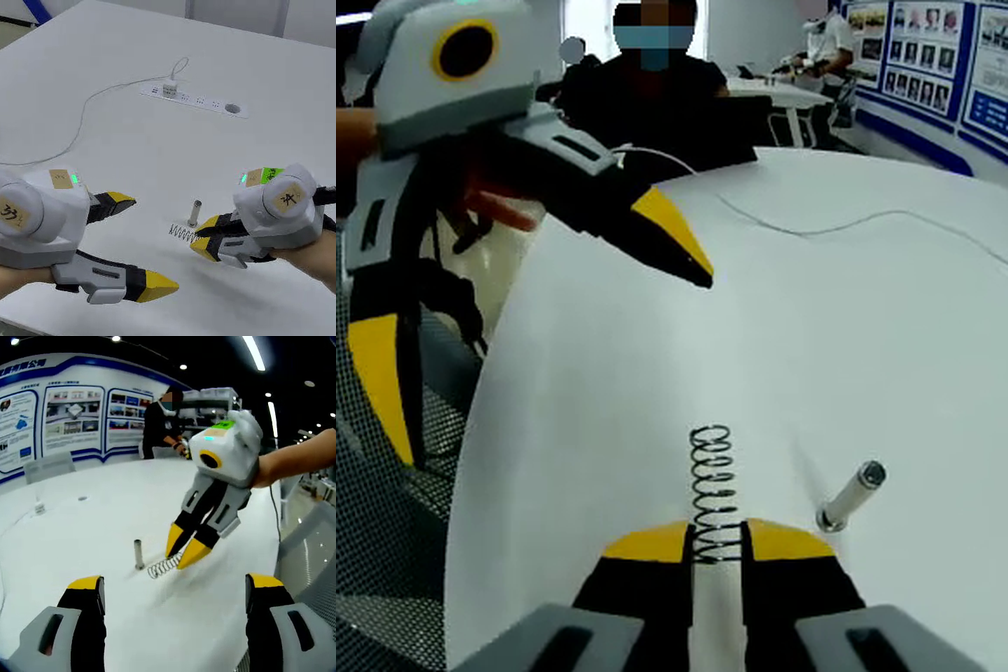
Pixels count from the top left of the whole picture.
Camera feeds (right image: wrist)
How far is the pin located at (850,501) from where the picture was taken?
0.131 m

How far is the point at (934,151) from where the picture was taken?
2.113 m

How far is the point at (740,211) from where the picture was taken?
0.412 m

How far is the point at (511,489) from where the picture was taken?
0.183 m

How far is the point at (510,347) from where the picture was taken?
0.267 m

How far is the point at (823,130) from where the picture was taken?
2.075 m

